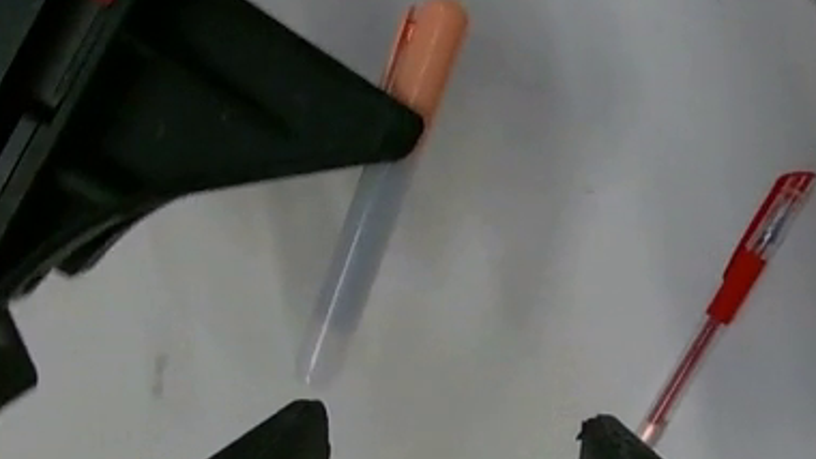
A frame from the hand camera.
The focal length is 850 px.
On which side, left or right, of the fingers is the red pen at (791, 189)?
right
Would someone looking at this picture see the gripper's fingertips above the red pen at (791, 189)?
no
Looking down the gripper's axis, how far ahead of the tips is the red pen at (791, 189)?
169 millimetres
